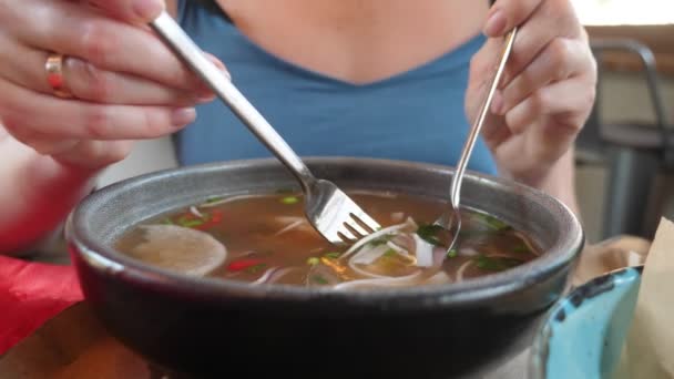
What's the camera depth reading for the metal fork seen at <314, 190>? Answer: 17.2 inches
